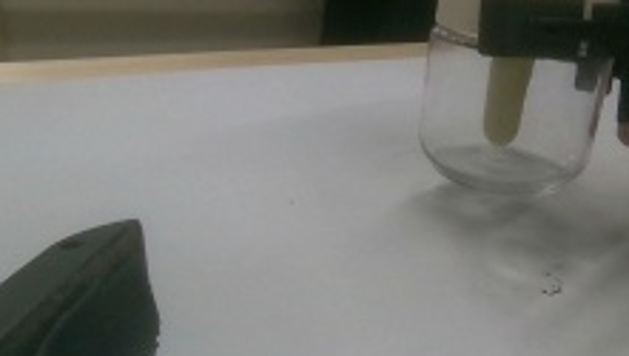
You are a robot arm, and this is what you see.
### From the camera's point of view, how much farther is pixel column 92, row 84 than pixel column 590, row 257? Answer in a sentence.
Relative to pixel column 590, row 257, pixel column 92, row 84 is further back by 11.2cm.

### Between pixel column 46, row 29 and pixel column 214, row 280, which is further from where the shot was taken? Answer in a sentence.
Of the pair pixel column 214, row 280 and pixel column 46, row 29, the one farther out is pixel column 46, row 29.

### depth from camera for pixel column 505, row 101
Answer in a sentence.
The depth of pixel column 505, row 101 is 26.8cm.

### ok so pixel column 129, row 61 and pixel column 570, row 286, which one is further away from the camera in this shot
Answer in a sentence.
Of pixel column 129, row 61 and pixel column 570, row 286, the one sitting further away is pixel column 129, row 61.

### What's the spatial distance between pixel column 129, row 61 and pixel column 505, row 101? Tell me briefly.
Straight-line distance, pixel column 129, row 61 to pixel column 505, row 101: 34.7cm.

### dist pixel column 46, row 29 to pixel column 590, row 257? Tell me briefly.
Straight-line distance, pixel column 46, row 29 to pixel column 590, row 257: 143.5cm.

